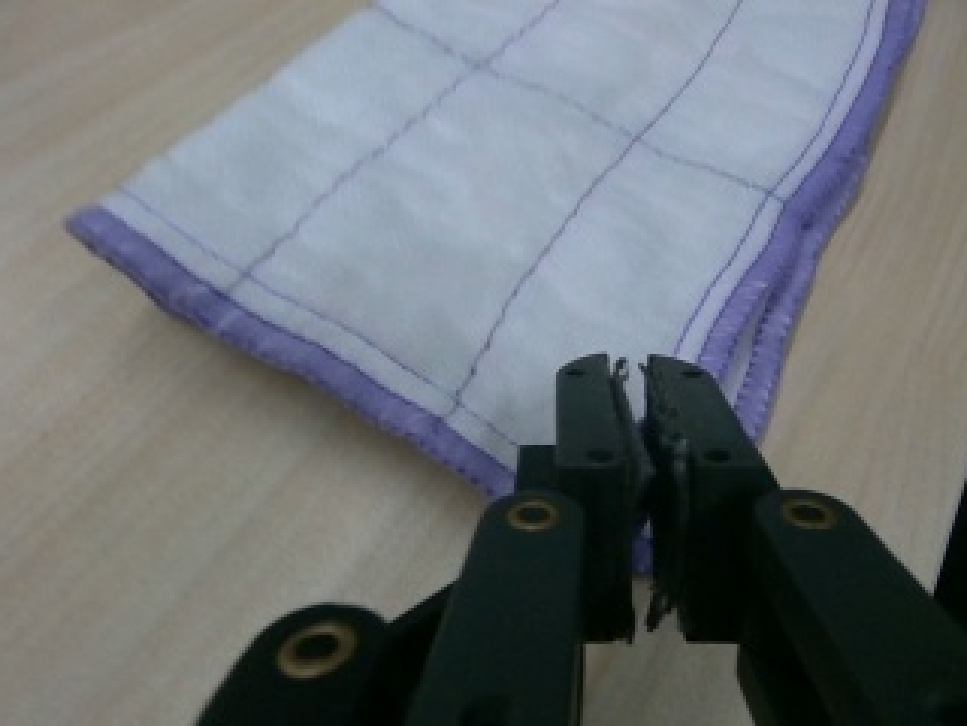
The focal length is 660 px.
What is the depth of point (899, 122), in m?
0.182
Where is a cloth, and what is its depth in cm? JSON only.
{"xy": [527, 186], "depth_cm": 15.8}
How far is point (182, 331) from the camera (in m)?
0.130
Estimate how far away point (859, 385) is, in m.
0.137
